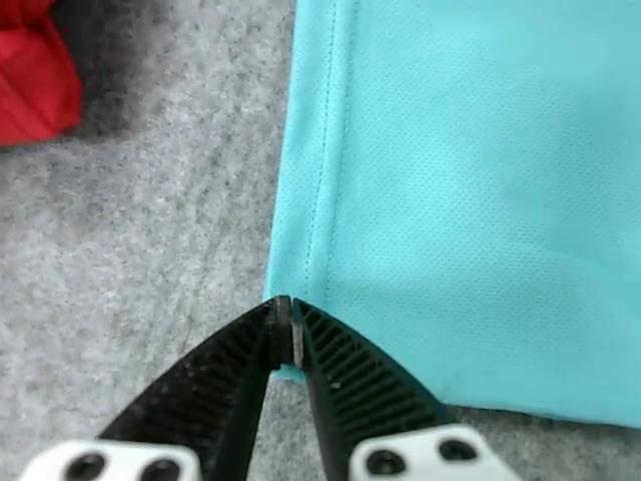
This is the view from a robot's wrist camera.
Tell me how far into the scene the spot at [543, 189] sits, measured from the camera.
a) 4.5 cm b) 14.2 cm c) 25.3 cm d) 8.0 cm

b) 14.2 cm

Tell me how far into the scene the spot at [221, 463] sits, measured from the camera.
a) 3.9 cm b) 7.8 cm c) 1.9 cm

b) 7.8 cm

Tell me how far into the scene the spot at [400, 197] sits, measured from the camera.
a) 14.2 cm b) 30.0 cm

a) 14.2 cm

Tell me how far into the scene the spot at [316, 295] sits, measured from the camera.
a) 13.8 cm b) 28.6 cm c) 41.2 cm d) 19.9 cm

a) 13.8 cm

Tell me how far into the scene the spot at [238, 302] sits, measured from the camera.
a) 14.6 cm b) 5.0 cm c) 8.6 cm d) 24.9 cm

a) 14.6 cm

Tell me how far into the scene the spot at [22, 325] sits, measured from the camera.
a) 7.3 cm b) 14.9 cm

b) 14.9 cm

